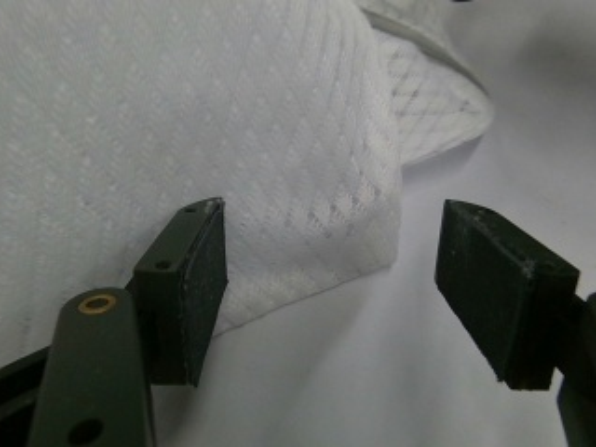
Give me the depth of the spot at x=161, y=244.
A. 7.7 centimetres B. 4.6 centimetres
A. 7.7 centimetres
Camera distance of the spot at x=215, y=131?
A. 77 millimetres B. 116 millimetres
B. 116 millimetres
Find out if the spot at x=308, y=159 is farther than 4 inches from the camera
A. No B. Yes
B. Yes
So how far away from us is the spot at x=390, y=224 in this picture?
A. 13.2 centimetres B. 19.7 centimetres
A. 13.2 centimetres
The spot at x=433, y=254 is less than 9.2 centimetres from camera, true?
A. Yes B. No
B. No
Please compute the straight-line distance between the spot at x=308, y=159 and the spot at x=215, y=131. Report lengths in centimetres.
2.9 centimetres
